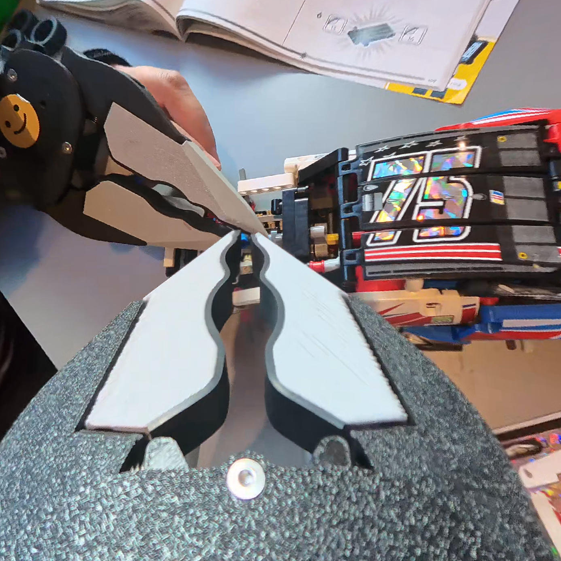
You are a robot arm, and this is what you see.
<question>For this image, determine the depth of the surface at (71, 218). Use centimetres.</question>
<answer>Maybe 17.5 centimetres.</answer>
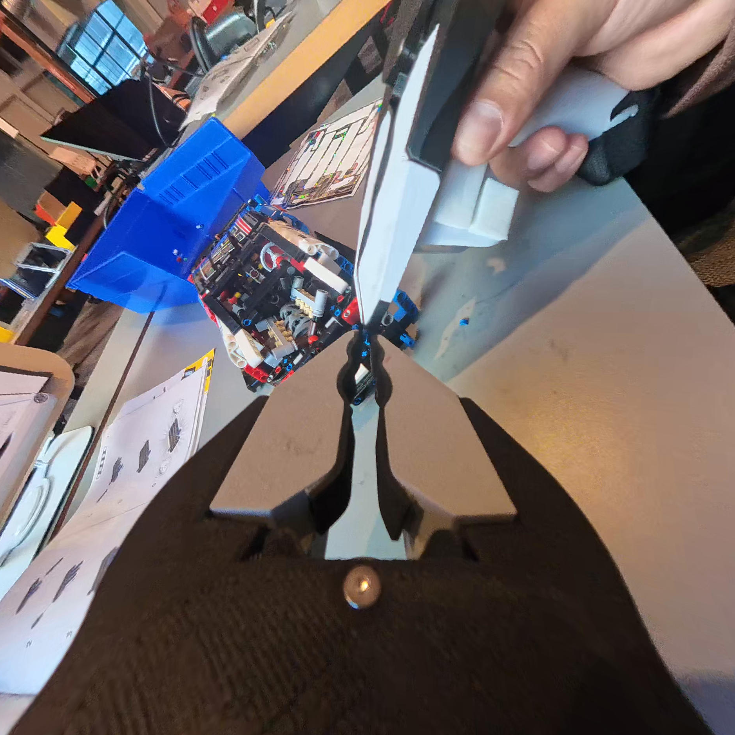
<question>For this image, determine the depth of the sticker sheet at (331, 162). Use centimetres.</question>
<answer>Maybe 38.6 centimetres.</answer>
